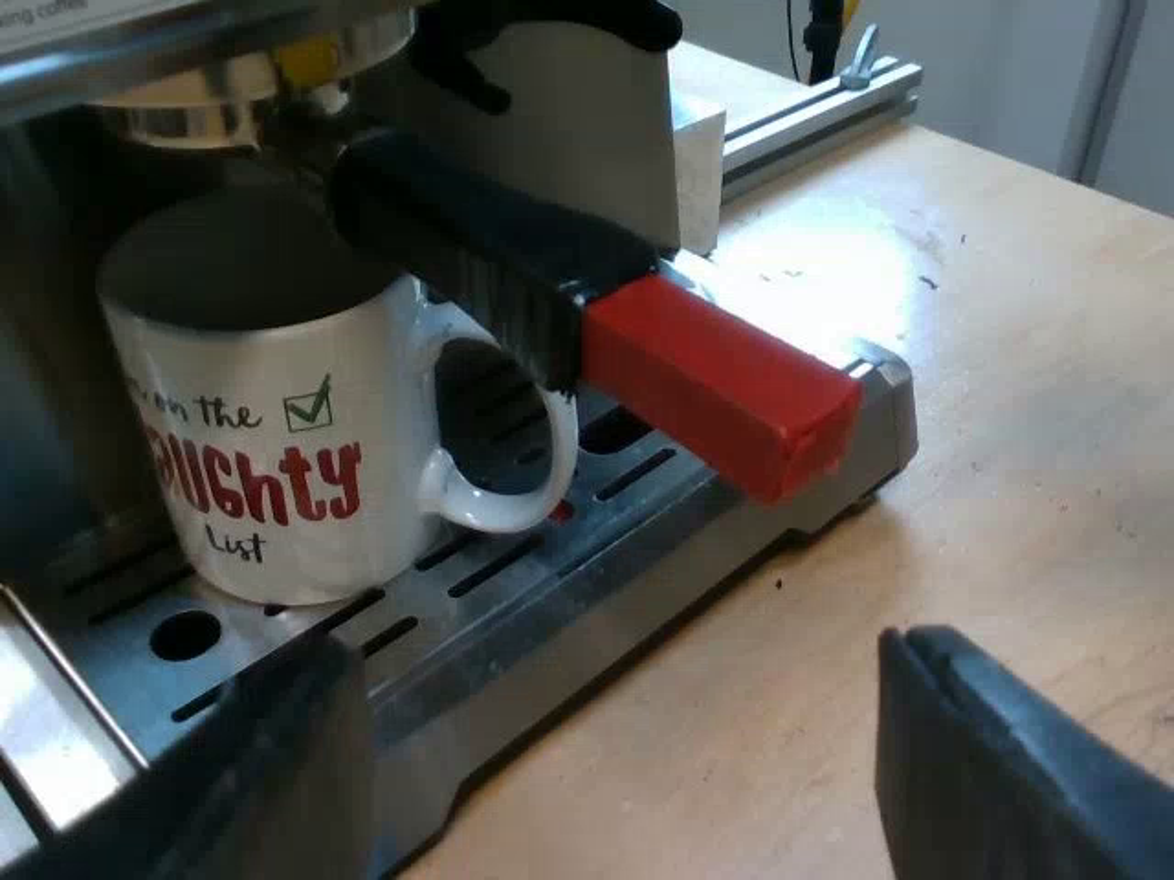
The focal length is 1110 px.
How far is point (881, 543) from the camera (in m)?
0.427
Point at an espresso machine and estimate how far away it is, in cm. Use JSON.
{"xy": [140, 105], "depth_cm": 22.0}
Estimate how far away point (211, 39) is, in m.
0.190
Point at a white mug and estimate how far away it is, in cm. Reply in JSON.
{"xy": [279, 367], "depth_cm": 26.8}
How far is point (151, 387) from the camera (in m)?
0.279
